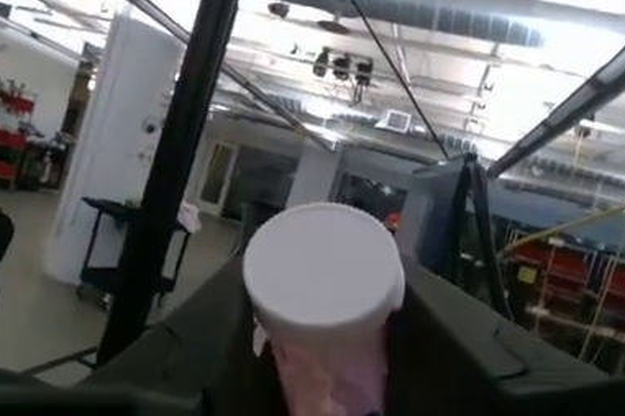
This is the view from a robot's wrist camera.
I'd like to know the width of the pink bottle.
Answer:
~0.9 inches
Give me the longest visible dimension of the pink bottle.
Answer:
~1.6 inches
